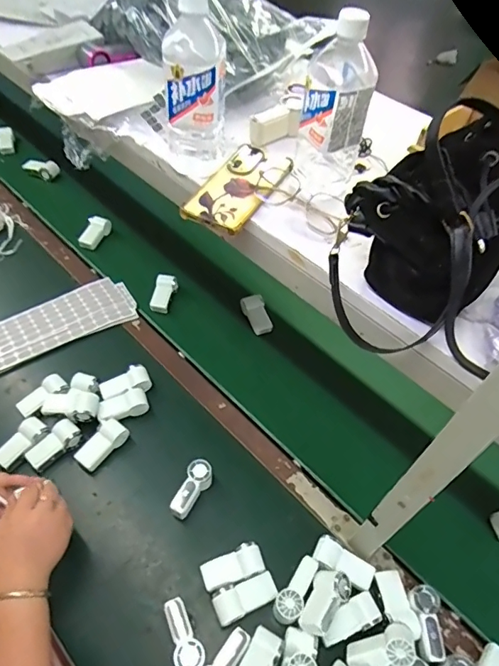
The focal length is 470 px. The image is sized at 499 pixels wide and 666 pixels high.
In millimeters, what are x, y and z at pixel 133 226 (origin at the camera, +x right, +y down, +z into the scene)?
(-317, -292, 1294)

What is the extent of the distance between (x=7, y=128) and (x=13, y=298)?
748 mm

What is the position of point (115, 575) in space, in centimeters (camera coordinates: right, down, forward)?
(-21.2, 38.3, 74.4)

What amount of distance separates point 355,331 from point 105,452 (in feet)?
1.806

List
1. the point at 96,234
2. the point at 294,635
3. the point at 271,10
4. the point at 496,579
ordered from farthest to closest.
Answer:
1. the point at 96,234
2. the point at 496,579
3. the point at 271,10
4. the point at 294,635

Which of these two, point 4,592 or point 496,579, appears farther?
point 496,579

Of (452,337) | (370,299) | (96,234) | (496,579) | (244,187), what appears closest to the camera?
(452,337)

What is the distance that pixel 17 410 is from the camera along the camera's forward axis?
35.34 inches

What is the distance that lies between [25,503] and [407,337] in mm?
556

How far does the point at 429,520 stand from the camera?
101.1cm

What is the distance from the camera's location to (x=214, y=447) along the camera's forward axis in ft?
2.797

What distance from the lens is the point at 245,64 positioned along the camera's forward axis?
28.28 inches

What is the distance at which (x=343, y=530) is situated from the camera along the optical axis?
0.810m

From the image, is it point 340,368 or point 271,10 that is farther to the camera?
point 340,368

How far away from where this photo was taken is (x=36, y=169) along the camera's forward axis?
142.9 cm

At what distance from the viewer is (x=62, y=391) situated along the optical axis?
2.974 feet

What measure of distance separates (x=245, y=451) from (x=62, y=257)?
738 millimetres

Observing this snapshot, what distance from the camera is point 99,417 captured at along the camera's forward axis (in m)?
0.897

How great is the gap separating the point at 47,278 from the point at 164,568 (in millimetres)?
769

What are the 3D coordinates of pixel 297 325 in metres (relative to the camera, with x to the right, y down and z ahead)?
(0.113, -0.017, 1.106)

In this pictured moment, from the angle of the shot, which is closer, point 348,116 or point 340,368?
point 348,116

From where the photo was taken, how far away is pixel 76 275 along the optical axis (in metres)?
1.212

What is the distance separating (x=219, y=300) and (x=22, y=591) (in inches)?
27.43
